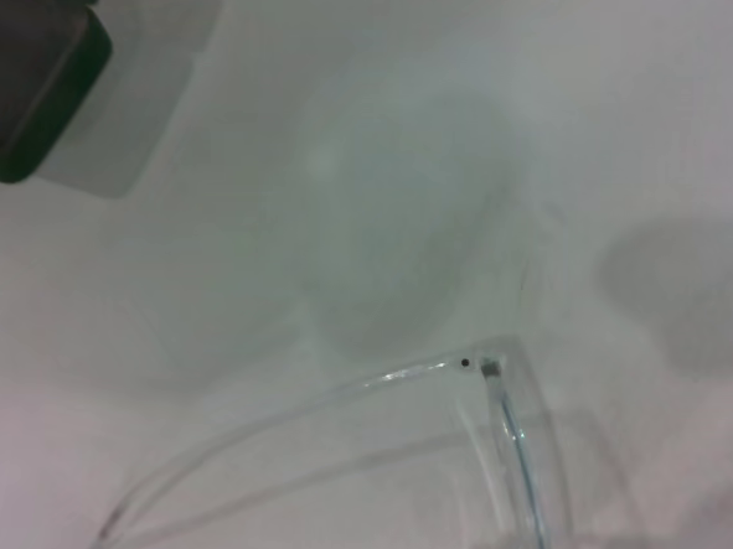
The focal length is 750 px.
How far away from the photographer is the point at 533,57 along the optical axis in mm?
289

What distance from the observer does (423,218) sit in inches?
10.73

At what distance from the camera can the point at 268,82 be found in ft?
1.004

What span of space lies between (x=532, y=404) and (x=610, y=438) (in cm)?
2.5

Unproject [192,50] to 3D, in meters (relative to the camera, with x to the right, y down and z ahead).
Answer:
(-0.073, -0.095, 0.318)

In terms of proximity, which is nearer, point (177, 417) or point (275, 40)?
point (177, 417)

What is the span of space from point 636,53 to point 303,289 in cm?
15.2

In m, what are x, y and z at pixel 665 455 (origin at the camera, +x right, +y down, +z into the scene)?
(0.091, 0.055, 0.231)

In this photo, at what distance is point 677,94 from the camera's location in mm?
274

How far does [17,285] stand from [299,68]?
13.8 cm

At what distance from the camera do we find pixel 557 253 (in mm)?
260

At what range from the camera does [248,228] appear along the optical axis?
0.282m

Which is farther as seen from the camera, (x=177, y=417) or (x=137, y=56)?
(x=137, y=56)

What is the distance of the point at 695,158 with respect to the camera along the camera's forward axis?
26.4cm

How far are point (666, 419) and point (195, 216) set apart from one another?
7.10 inches

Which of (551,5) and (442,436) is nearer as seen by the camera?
(442,436)

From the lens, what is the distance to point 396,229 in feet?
0.894

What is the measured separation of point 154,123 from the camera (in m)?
0.308

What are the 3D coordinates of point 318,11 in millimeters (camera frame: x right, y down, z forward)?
(-20, -110, 314)

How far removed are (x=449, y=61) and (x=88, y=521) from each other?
0.693ft

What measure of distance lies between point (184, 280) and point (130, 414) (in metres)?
0.051
